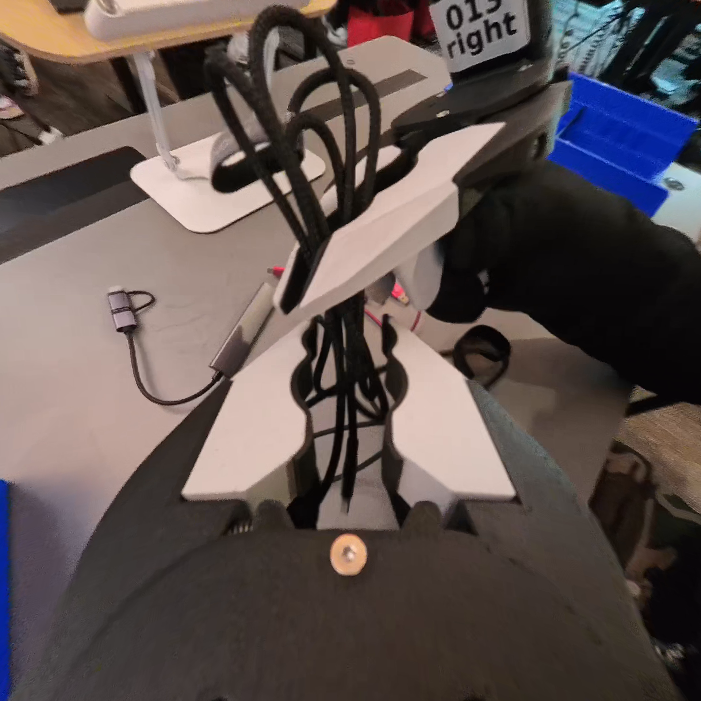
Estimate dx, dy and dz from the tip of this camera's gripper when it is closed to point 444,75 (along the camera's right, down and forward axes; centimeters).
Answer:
(20.2, -57.5, 48.0)

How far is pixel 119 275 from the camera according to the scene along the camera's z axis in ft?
1.036

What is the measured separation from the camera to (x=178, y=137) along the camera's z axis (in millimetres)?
439

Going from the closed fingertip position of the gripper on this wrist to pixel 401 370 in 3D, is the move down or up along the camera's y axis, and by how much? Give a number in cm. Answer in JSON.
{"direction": "down", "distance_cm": 2.2}

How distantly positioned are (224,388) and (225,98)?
8.0 centimetres

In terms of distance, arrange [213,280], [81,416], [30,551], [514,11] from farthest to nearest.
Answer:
[213,280] > [81,416] > [30,551] > [514,11]

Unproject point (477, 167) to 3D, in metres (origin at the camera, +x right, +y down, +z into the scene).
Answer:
(0.041, -0.058, 0.094)

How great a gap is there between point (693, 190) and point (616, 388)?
1.599ft

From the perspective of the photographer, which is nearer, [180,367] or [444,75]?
[180,367]

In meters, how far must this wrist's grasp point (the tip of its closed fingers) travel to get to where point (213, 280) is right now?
0.237

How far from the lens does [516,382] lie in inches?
11.85

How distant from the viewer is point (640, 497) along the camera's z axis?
0.944ft

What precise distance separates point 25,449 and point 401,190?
32.9 cm

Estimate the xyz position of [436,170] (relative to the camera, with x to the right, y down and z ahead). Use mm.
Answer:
(30, -62, 102)

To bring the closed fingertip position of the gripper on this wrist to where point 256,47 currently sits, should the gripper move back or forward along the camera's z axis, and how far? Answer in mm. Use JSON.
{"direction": "back", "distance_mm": 77}

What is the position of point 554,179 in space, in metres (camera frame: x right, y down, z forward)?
(0.110, -0.092, 0.159)

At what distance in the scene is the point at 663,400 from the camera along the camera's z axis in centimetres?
59.8

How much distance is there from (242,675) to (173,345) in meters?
0.296

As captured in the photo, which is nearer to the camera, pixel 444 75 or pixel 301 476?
pixel 301 476

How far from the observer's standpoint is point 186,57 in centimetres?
132.1

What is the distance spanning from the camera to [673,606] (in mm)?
223

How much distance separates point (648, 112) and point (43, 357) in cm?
78.6

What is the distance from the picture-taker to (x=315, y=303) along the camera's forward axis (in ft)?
0.311

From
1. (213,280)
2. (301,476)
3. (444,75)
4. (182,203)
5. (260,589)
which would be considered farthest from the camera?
(444,75)

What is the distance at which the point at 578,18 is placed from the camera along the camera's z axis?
9.806ft

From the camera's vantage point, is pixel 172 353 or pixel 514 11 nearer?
pixel 514 11

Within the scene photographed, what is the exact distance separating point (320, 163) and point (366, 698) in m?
0.516
